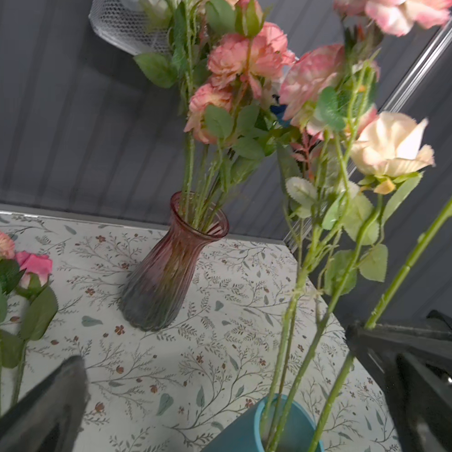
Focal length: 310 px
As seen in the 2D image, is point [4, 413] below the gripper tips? Yes.
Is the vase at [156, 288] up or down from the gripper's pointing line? Down.
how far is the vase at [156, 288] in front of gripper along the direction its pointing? 0.299 metres.
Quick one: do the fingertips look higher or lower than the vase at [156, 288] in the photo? Lower.
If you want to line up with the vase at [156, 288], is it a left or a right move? Left.
